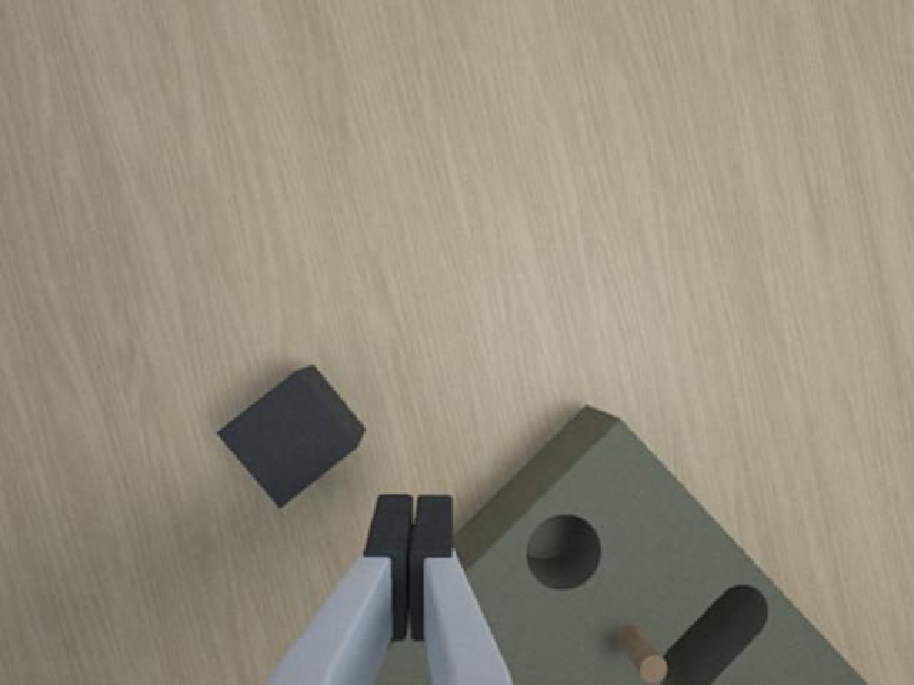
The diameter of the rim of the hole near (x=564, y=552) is 27 mm.
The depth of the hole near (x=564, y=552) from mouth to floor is 27 mm.
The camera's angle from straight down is 5°.
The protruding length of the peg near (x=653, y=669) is 19 mm.
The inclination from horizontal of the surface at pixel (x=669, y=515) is 0°.
